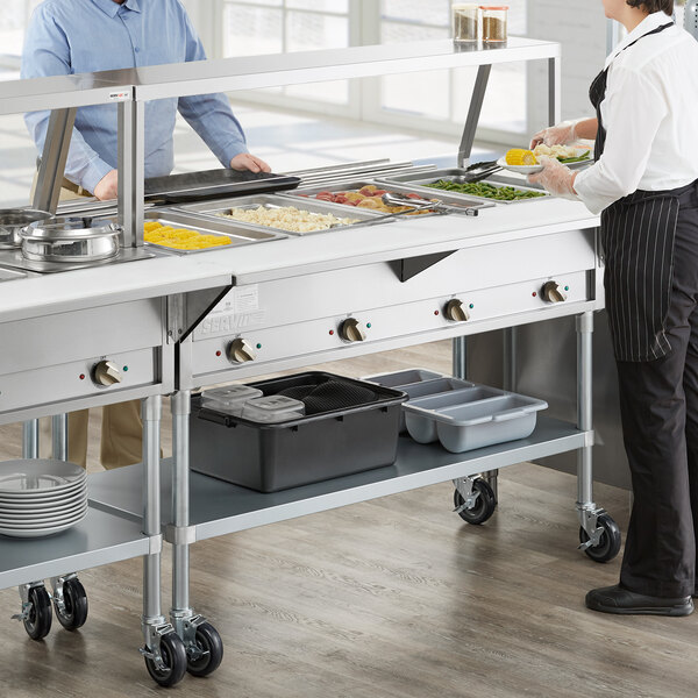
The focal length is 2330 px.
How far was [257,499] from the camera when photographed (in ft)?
16.8

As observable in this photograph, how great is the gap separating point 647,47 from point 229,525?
1.33m

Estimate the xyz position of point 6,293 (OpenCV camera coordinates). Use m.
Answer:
(-0.62, -0.10, 4.22)

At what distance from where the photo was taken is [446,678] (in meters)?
4.91

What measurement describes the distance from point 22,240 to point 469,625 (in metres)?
1.43

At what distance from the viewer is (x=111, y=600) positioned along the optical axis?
5.58 m

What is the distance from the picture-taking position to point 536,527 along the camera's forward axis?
6409mm

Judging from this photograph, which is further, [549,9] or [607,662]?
[549,9]

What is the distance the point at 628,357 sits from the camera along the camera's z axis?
5198mm

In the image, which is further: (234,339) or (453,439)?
(453,439)

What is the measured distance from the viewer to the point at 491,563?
5.97 m

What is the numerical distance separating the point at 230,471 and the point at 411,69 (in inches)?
41.8

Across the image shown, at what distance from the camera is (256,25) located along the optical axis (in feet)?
59.5

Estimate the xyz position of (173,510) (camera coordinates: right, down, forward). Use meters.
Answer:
(-0.36, 0.33, 4.81)

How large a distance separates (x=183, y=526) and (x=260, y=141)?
37.5ft

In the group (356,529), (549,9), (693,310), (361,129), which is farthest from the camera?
(361,129)

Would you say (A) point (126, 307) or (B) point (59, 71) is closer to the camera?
(A) point (126, 307)

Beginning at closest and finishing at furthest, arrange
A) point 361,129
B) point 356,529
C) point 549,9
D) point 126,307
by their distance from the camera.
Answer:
point 126,307 < point 356,529 < point 549,9 < point 361,129

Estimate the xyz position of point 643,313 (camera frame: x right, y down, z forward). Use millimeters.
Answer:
(647, -78, 5122)

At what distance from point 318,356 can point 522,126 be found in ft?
34.4

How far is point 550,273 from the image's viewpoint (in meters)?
5.62

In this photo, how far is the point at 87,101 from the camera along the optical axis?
4.57 metres

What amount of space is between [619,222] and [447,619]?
3.33 feet
